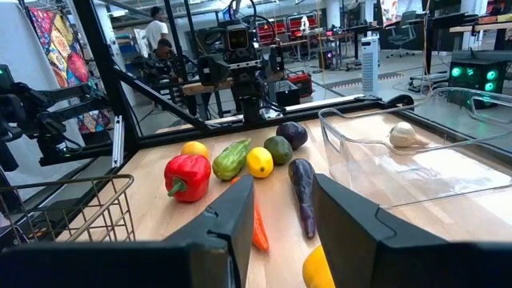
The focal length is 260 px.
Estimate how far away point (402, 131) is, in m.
0.48
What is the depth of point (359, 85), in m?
3.86
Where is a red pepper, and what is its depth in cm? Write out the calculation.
Pixel: (187, 172)
Endpoints: (186, 201), (188, 155)
Size in pixels = √((188 − 186)² + (201 − 155)²) = 46 px
Physical size ≈ 7.6 cm
Distance from the camera = focal length × physical size ÷ size in pixels = 260 × 7.6 ÷ 46 = 43.0 cm
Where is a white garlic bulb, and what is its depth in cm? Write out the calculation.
Pixel: (404, 138)
Endpoints: (408, 123), (408, 146)
Size in pixels = 146 − 123 = 23 px
Physical size ≈ 4.5 cm
Distance from the camera = focal length × physical size ÷ size in pixels = 260 × 4.5 ÷ 23 = 50.9 cm
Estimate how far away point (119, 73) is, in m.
0.71
